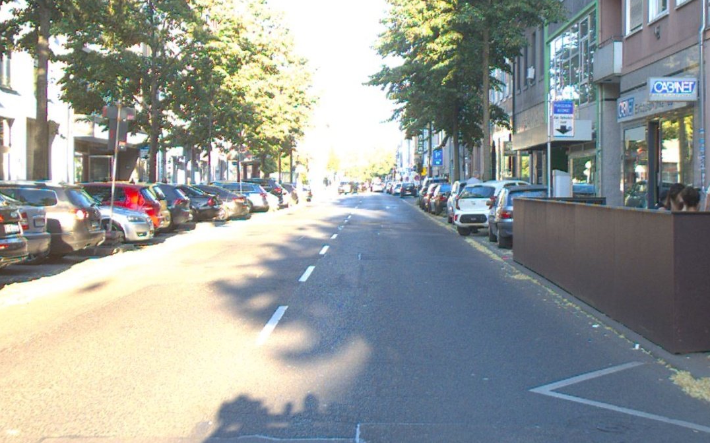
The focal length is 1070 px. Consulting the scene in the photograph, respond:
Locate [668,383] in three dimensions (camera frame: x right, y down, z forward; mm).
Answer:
(2436, 1207, 8245)

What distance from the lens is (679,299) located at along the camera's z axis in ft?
31.7

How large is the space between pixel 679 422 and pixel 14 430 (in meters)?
4.17

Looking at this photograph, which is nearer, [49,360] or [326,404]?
[326,404]

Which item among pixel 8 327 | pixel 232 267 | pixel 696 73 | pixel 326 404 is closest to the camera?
pixel 326 404

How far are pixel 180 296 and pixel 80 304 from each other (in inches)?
48.8

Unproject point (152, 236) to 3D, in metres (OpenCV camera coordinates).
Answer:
(-4.74, 0.32, 25.21)

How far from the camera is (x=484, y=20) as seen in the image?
34011 mm

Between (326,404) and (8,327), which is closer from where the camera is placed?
(326,404)

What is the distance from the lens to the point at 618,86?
3224cm

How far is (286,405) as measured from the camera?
7.23 meters

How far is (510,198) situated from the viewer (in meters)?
24.7

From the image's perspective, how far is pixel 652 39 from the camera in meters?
26.7

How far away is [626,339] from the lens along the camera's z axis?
10569 millimetres

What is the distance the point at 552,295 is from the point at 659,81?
9.55 m

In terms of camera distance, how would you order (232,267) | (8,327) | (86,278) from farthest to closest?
(232,267) → (86,278) → (8,327)

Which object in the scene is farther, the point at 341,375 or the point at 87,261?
the point at 87,261

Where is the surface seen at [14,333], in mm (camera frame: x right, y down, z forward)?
(-3494, 1094, 11150)

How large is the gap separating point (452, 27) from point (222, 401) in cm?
2708

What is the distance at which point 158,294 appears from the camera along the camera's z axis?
47.1ft

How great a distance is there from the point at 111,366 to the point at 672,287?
512cm

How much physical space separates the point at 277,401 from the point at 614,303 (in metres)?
6.23

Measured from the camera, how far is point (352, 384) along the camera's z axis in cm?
802
